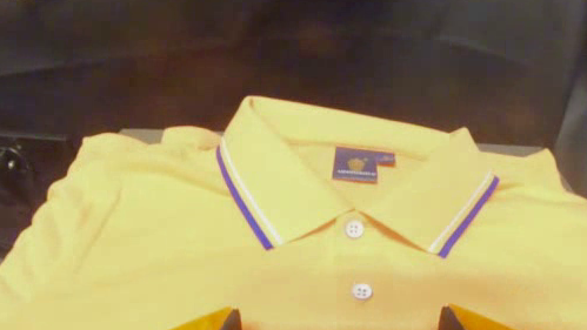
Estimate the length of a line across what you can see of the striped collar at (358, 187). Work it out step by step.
Physical span ≈ 13.9 cm
Opposite edges: (219, 166), (482, 206)
Span in the image = √((482 − 219)² + (206 − 166)²) = 266 px
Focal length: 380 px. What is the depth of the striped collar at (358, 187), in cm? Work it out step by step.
Distance from the camera = focal length × physical span / span in the image = 380 × 13.9 / 266 = 19.9 cm
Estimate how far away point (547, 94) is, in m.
0.553
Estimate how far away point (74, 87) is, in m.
0.540
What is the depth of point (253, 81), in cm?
58.6
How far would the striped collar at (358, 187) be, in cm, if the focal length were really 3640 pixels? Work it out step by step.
Distance from the camera = focal length × physical span / span in the image = 3640 × 13.9 / 266 = 190.2 cm
